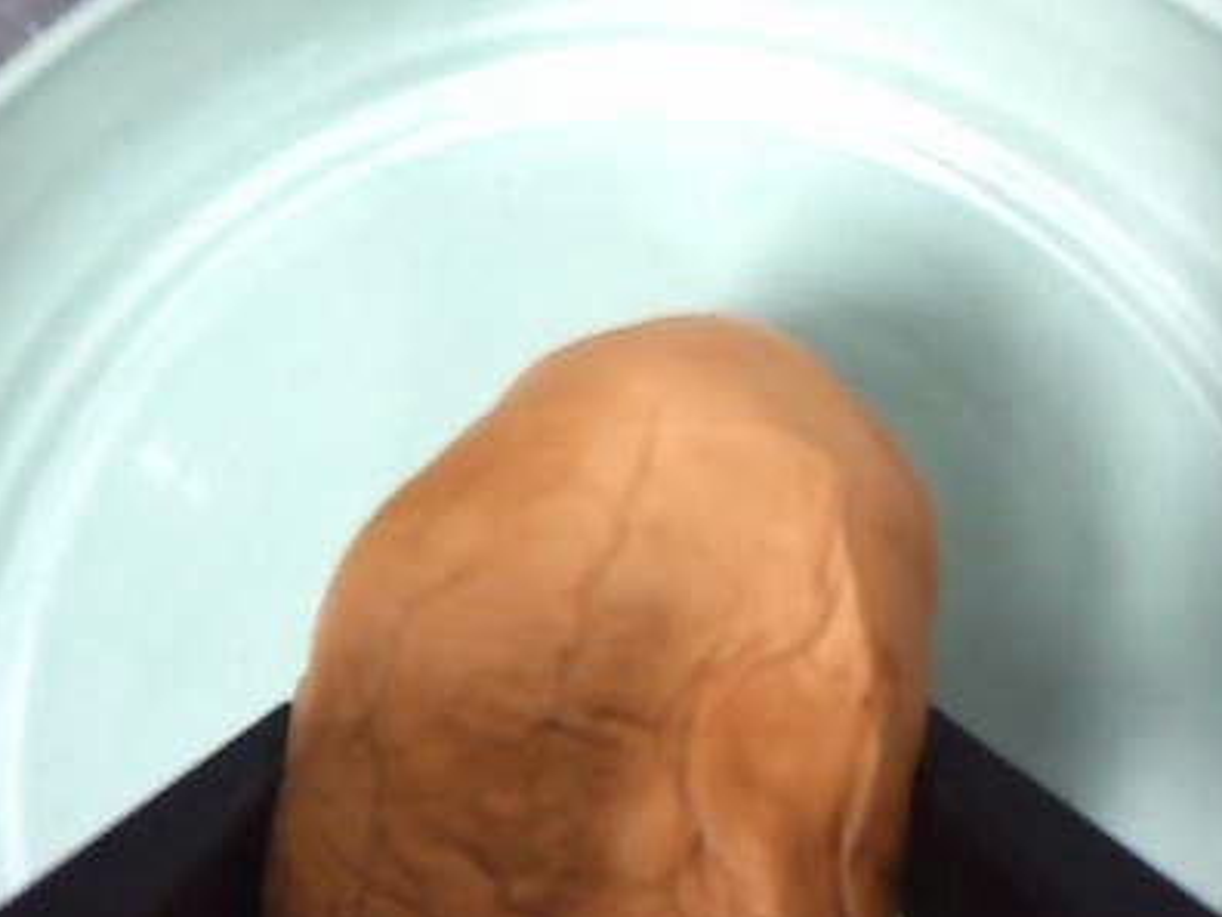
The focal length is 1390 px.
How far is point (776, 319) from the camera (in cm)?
15.6
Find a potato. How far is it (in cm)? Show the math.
Position in the image: (612, 696)
Edges: (294, 721), (912, 771)
Size in pixels = √((912 − 294)² + (771 − 721)²) = 620 px
Physical size ≈ 4.3 cm
Depth = focal length × physical size / size in pixels = 1390 × 4.3 / 620 = 9.6 cm
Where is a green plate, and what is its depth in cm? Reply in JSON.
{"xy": [482, 100], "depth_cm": 16.4}
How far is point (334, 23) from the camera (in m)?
0.162
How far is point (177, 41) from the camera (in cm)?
16.3
